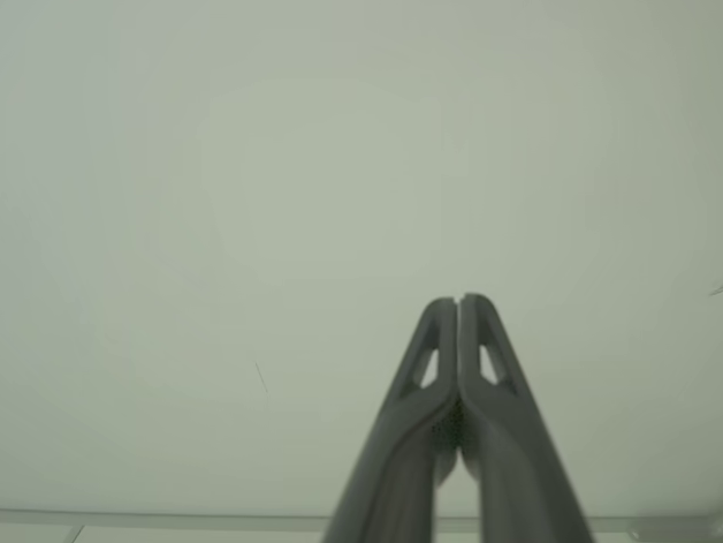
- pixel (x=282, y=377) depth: 36.7 inches
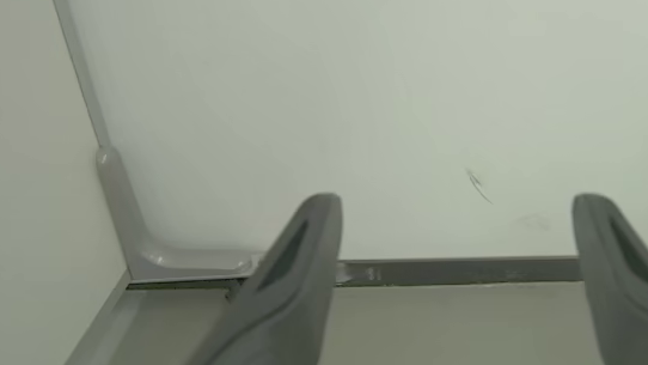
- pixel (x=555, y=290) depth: 34.6 inches
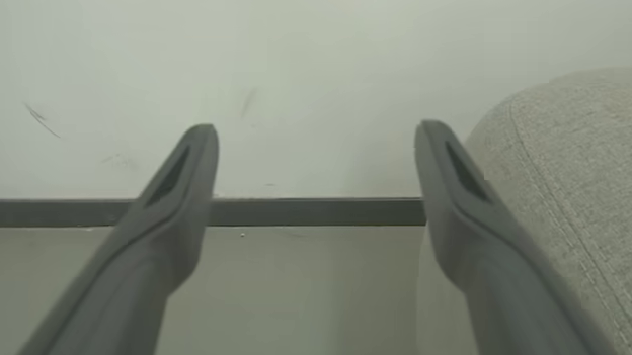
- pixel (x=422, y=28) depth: 23.0 inches
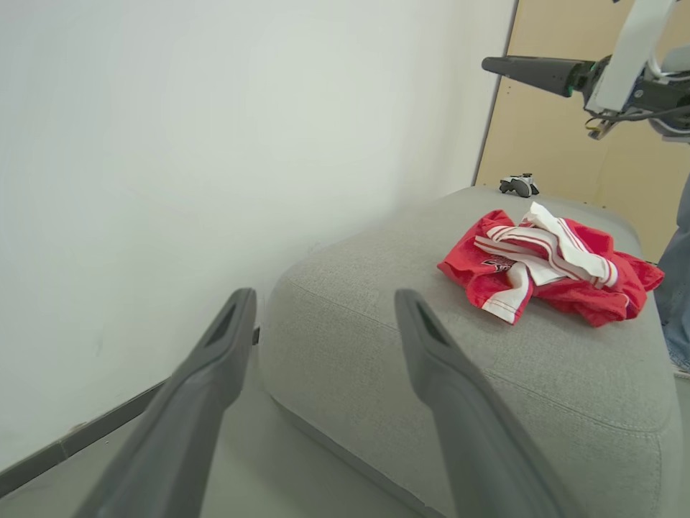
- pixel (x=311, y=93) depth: 33.9 inches
